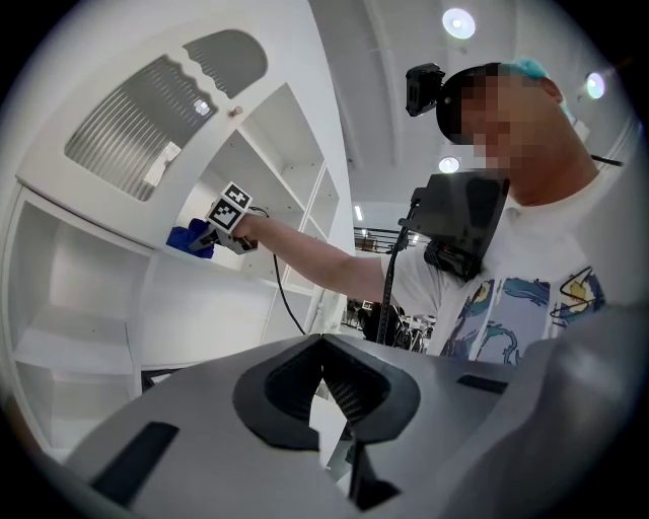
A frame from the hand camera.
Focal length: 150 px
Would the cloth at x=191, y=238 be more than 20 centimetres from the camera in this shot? Yes
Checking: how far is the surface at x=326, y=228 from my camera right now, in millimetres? ~891 millimetres
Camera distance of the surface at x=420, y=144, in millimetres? ~2937 millimetres
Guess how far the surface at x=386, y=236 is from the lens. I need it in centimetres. ~511.6 centimetres
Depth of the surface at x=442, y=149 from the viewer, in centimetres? ~277.8 centimetres
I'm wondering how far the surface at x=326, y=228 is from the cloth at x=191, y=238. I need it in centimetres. ~69.4 centimetres
